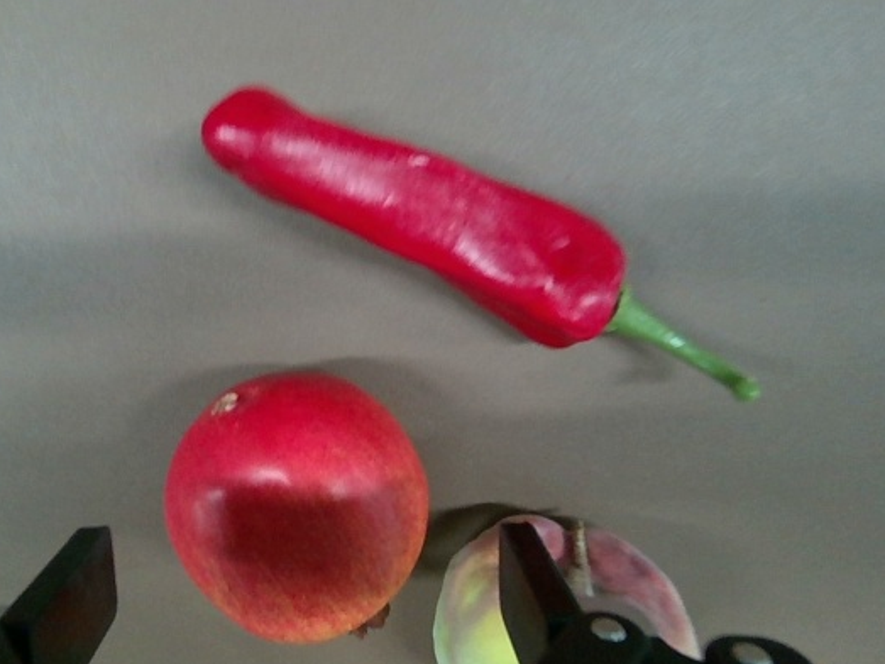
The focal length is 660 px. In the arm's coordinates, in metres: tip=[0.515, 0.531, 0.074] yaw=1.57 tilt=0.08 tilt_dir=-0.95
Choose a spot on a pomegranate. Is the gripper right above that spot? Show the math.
Pomegranate: pixel (295, 502)
Going straight down, the gripper lands at: (308, 533)
Error right in the picture ≈ -0.004 m
Error up in the picture ≈ 0.008 m
Picture right, in the arm's axes = (cos(yaw), sin(yaw)) = (cos(1.57), sin(1.57)) = (0.001, 1.000)
Picture up, in the arm's axes = (-sin(yaw), cos(yaw)) = (-1.000, 0.001)
Move = error right × picture right + error up × picture up = -0.004 × (0.001, 1.000) + 0.008 × (-1.000, 0.001) = (-0.008, -0.004) m
Goal = tip + move = (0.515, 0.531) + (-0.008, -0.004) = (0.507, 0.527) m
Length of the move = √((-0.008)² + (-0.004)²) = 0.009 m
Lined up (within 0.02 m)? 0.009 < 0.02, so yes
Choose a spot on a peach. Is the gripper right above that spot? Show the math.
Peach: pixel (472, 636)
Going straight down, the gripper lands at: (308, 533)
Error right in the picture ≈ 0.044 m
Error up in the picture ≈ -0.041 m
Picture right, in the arm's axes = (cos(yaw), sin(yaw)) = (cos(1.57), sin(1.57)) = (0.001, 1.000)
Picture up, in the arm's axes = (-sin(yaw), cos(yaw)) = (-1.000, 0.001)
Move = error right × picture right + error up × picture up = 0.044 × (0.001, 1.000) + (-0.041) × (-1.000, 0.001) = (0.041, 0.044) m
Goal = tip + move = (0.515, 0.531) + (0.041, 0.044) = (0.556, 0.575) m
Length of the move = √(0.041² + 0.044²) = 0.060 m
Lined up (within 0.02 m)? 0.060 ≥ 0.02, so no
